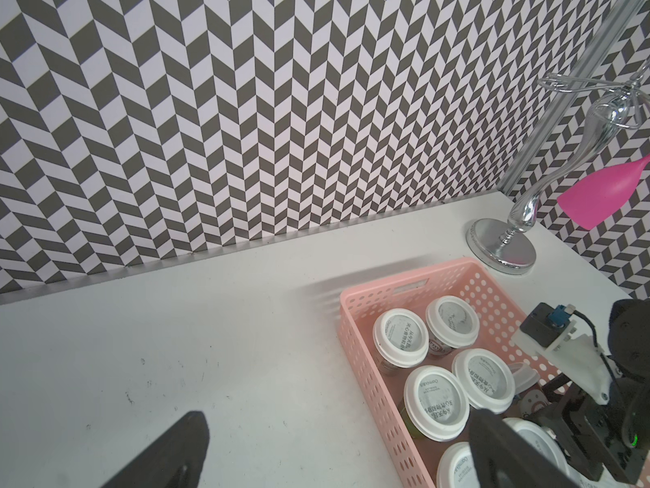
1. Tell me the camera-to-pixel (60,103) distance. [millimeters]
about 295 mm
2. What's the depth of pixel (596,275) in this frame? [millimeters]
about 609 mm
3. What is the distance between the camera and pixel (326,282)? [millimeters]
about 479 mm
